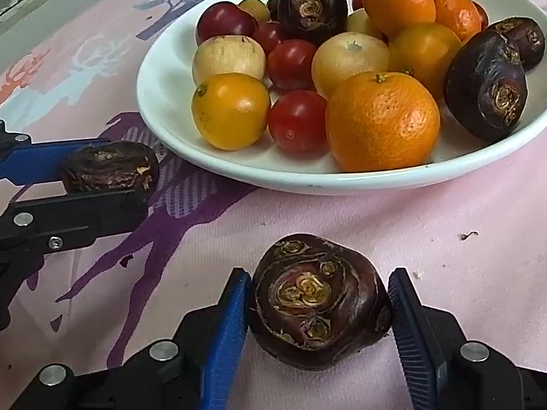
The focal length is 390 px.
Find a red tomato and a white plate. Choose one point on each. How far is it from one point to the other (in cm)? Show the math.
Red tomato: at (295, 123), depth ≈ 16.4 cm
White plate: at (167, 86), depth ≈ 21.6 cm
Gap in the image plane ≈ 8.8 cm
Depth gap = 21.6 − 16.4 = 5.2 cm
Straight-line distance = √(gap in the image plane² + depth gap²) = √(8.8² + 5.2²) = 10.2 cm
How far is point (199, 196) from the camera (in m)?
0.183
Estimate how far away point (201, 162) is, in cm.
14.6
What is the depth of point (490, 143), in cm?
15.8
